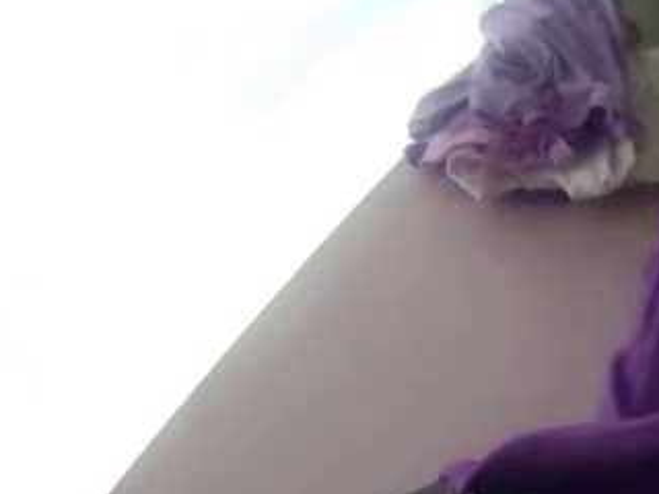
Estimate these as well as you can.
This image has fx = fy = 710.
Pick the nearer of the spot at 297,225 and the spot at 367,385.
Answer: the spot at 367,385
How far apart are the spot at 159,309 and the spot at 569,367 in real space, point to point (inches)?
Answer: 19.3 inches
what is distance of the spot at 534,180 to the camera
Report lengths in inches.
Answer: 29.2 inches
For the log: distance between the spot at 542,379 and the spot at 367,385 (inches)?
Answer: 6.3 inches
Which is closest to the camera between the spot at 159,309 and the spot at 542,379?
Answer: the spot at 542,379
